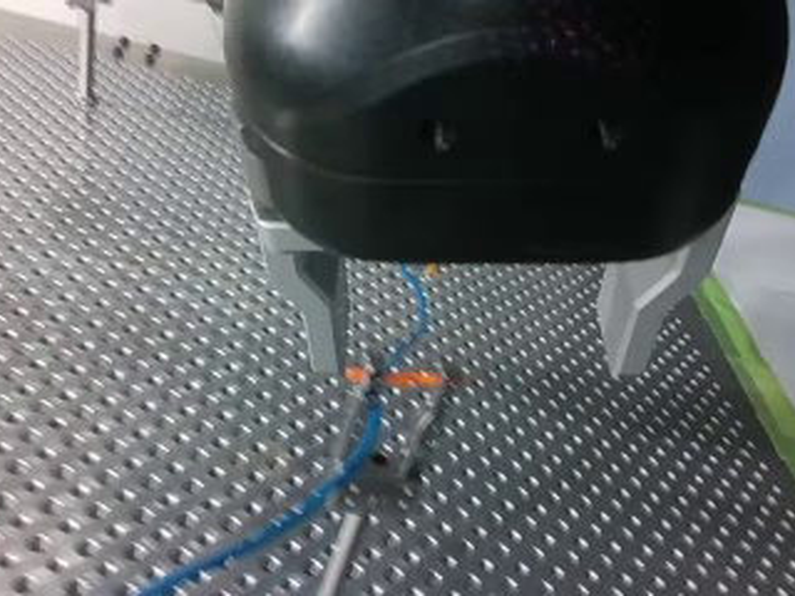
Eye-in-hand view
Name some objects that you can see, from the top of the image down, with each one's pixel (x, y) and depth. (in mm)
1. metal post: [83, 73]; 638 mm
2. metal post: [351, 525]; 275 mm

